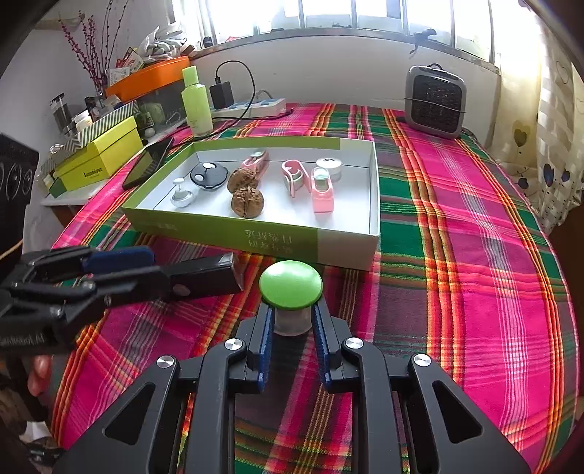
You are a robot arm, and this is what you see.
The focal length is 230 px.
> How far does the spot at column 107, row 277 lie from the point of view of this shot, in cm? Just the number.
8.8
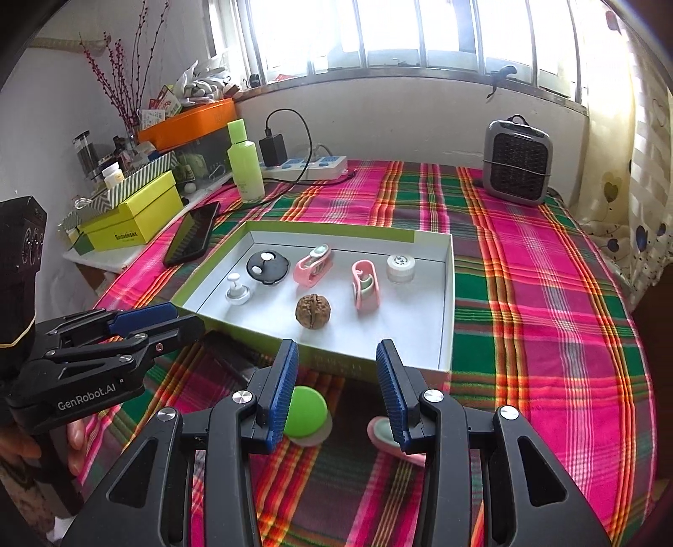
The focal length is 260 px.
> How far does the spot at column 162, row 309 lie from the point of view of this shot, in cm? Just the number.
16.9
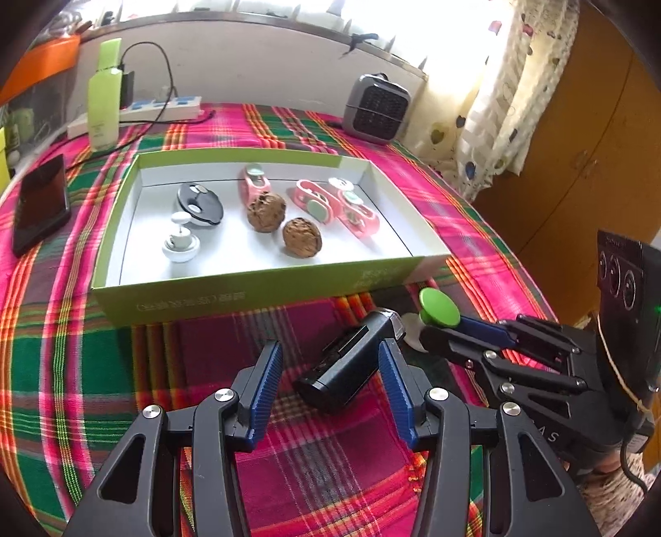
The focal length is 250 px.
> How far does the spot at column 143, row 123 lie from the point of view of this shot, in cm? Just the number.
26.0
